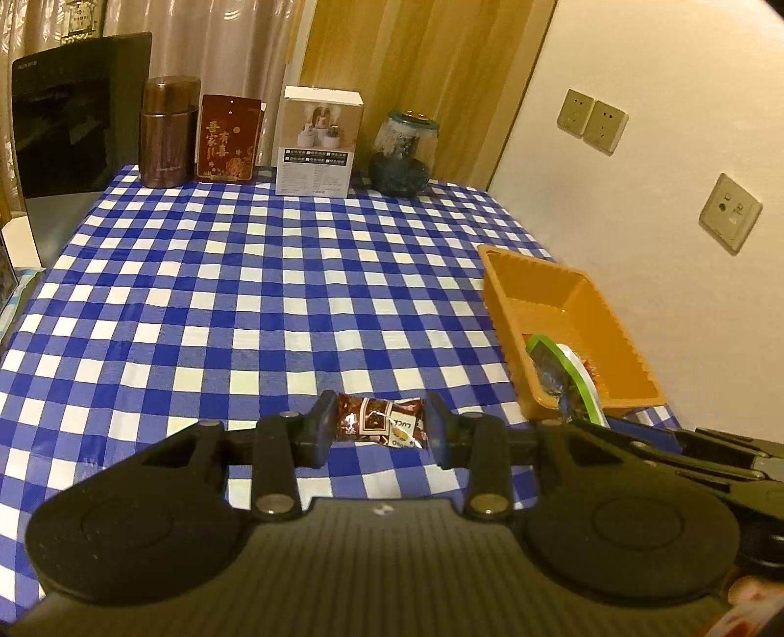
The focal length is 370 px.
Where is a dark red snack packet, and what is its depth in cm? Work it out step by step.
Pixel: (393, 423)
Endpoints: (380, 443), (383, 399)
Span in pixels = √((383 - 380)² + (443 - 399)²) = 44 px
Real span ≈ 1.8 cm
Depth = focal length · real span / span in pixels = 370 · 1.8 / 44 = 15.1 cm
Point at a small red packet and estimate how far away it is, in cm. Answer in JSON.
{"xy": [230, 125], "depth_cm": 52.7}
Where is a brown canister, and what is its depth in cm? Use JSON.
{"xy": [170, 105], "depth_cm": 46.3}
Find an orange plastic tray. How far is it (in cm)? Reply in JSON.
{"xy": [532, 295], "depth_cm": 52.8}
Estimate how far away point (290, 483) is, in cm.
6.7
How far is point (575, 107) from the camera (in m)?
0.577
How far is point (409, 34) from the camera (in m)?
0.571
